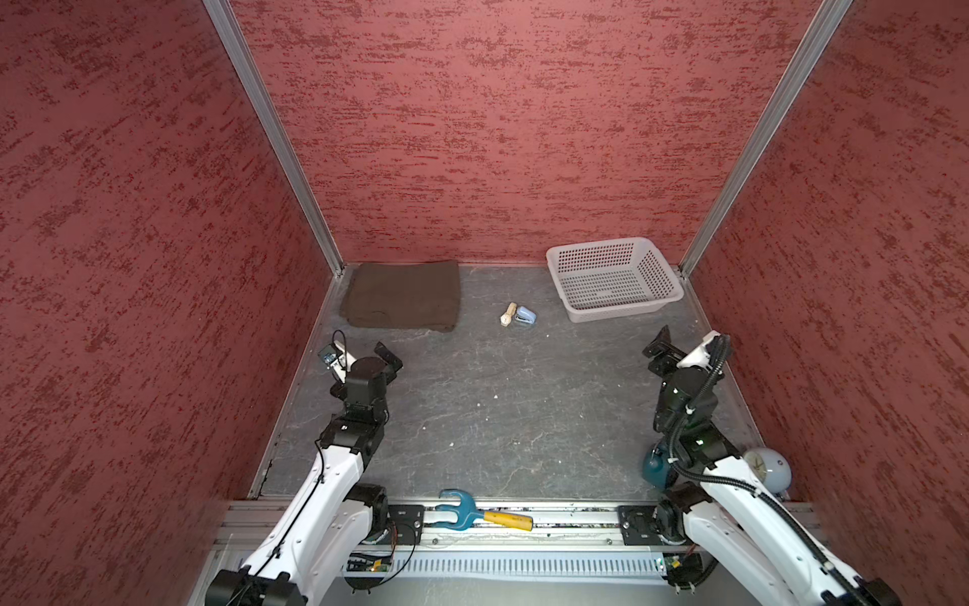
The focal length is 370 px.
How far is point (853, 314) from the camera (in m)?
0.692
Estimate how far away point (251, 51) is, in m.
0.789
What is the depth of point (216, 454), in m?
0.732
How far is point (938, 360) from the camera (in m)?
0.557
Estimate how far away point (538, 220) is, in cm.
112.9
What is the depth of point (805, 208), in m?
0.799
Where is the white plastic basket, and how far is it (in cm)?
(631, 272), 121.4 cm
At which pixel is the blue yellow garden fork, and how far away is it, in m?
(471, 516), 0.748 m
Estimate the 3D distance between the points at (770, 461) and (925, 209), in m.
0.522
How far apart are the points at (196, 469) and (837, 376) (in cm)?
125.1
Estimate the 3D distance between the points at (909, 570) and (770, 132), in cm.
90.4
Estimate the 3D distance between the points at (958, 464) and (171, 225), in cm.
129.5
